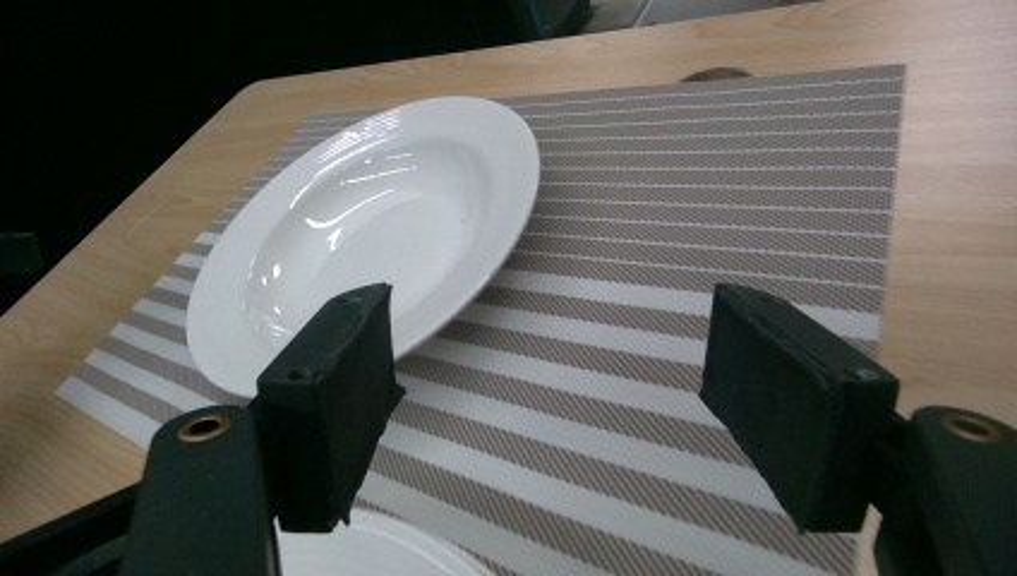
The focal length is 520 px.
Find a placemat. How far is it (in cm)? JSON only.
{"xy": [560, 459], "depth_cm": 19.6}
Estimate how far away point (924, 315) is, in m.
0.179
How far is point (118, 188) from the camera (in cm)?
102.5
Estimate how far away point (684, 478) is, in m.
0.176
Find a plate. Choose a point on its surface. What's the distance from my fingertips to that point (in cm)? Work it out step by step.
Where the fingertips would meet: at (548, 318), depth: about 11.2 cm
Plate: at (396, 210), depth: about 32.5 cm
Ahead = object depth - fingertip depth = 32.5 - 11.2 = 21.3 cm
Right of the fingertips: about -7.8 cm
Down from the fingertips: about -5.5 cm
Straight-line distance = sqrt(ahead^2 + right^2 + down^2) = sqrt(21.3^2 + (-7.8)^2 + (-5.5)^2) = 23.3 cm
